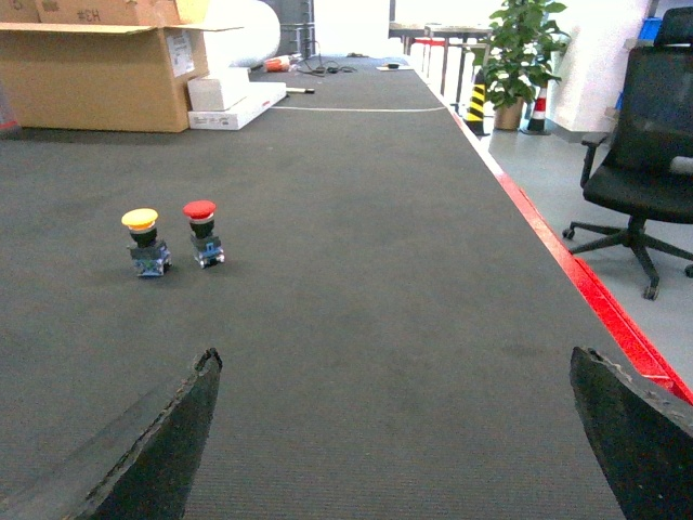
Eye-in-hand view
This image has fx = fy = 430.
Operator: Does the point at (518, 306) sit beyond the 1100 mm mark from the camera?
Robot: No
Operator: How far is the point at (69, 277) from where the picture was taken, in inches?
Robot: The point at (69, 277) sits about 20.9 in away.
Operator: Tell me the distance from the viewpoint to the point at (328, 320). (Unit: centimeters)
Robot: The depth is 46.8 cm.
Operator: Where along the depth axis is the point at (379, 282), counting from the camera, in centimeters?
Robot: The camera is 53.8 cm from the point at (379, 282).
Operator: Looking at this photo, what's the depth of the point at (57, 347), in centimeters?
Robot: About 42.5 cm from the camera.
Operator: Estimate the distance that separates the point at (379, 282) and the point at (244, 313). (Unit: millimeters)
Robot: Straight line: 167 mm.
